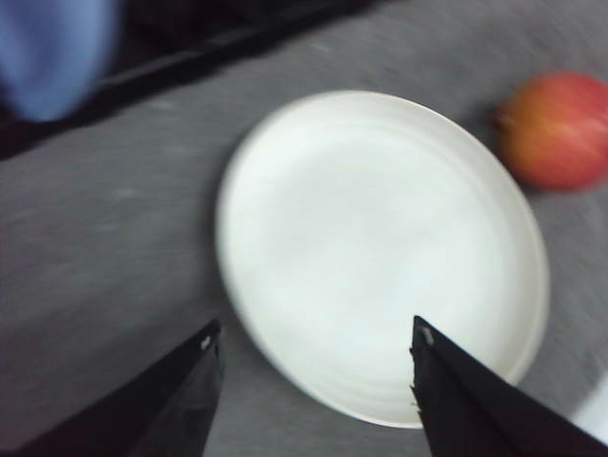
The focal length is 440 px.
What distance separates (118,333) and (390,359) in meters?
0.155

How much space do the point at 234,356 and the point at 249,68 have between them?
0.198 meters

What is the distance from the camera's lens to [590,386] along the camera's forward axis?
0.292 m

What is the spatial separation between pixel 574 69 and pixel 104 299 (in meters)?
0.420

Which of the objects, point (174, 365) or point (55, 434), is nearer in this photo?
point (55, 434)

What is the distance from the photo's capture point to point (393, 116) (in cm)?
30.9

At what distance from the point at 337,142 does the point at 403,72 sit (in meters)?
0.096

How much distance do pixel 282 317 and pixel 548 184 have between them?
7.97 inches

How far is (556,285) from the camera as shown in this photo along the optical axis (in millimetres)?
312

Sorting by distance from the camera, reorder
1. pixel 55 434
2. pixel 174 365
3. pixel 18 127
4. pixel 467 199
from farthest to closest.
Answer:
pixel 467 199 → pixel 18 127 → pixel 174 365 → pixel 55 434

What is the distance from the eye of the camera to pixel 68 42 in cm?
22.9

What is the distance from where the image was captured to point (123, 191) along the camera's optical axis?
0.269 metres

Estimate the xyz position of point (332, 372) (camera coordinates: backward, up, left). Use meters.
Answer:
(-0.253, -0.082, -0.016)

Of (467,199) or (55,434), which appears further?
(467,199)

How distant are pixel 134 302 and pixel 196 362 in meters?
0.167

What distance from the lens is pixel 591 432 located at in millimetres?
281

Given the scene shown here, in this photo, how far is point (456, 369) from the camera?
94 mm

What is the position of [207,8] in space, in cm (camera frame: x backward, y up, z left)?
(-28.9, 14.2, 6.2)

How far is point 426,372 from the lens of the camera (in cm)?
10.6

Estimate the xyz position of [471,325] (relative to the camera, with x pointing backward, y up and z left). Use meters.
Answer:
(-0.284, -0.063, -0.108)

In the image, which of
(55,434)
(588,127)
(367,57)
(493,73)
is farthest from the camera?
(493,73)

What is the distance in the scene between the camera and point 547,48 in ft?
1.279

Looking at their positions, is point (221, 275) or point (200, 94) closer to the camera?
point (221, 275)
